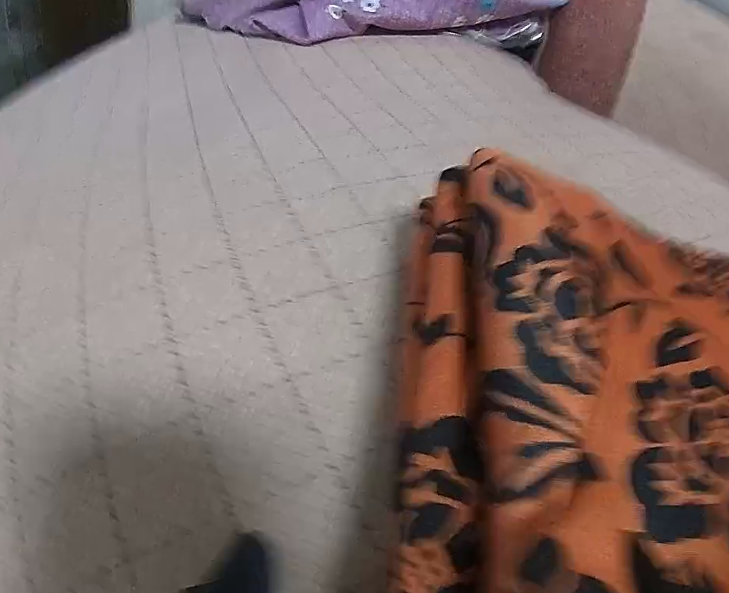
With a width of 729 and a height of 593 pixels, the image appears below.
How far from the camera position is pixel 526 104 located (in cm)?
43.7

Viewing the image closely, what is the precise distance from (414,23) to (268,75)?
0.203m

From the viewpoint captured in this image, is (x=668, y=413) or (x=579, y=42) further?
(x=579, y=42)

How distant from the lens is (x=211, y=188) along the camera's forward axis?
247 mm

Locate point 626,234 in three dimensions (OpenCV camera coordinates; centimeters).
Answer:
(10.9, -3.1, 18.5)

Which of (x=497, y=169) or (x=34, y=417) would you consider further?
(x=497, y=169)

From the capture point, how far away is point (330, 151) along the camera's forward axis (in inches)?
11.42

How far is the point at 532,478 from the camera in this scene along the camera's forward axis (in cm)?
9.3

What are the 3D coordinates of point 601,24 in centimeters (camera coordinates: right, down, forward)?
(26.3, -35.1, 47.7)

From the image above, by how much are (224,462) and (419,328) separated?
0.072m

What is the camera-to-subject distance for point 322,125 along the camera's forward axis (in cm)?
31.9

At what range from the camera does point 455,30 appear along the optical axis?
0.526 metres

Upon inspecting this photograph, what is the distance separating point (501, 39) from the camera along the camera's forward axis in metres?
0.542

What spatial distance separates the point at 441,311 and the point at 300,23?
439mm

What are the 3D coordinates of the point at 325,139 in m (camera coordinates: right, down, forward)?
(-0.027, -0.102, 0.303)

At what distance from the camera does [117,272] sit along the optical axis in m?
0.193

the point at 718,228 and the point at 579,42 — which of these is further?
the point at 579,42

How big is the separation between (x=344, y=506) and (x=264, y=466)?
27mm

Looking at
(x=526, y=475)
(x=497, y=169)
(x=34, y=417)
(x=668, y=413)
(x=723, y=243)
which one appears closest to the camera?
(x=526, y=475)

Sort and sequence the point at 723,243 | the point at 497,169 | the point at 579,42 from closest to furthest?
the point at 497,169 < the point at 723,243 < the point at 579,42

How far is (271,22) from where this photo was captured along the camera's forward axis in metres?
0.453

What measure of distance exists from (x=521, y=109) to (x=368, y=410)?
0.368 metres

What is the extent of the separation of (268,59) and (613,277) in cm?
38.7
